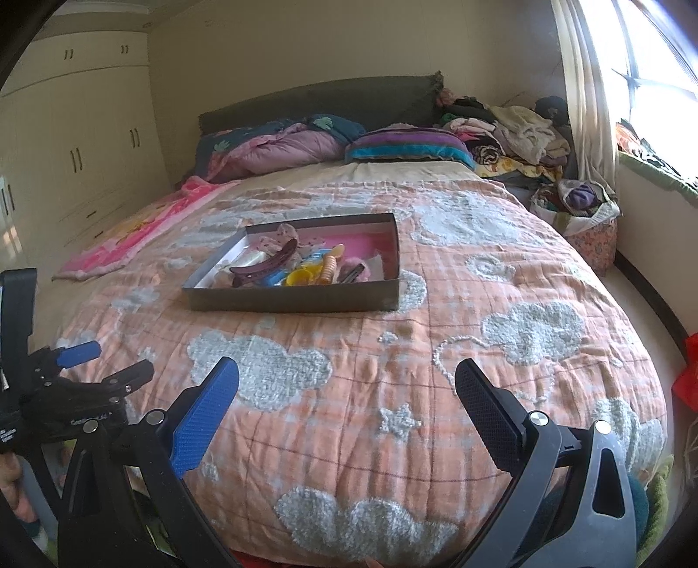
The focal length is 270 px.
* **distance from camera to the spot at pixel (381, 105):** 174.5cm
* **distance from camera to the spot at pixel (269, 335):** 30.2cm
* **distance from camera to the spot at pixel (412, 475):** 16.1cm
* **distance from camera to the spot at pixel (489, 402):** 7.9cm
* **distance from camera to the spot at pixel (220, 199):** 101.2cm
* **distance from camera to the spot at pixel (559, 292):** 28.6cm
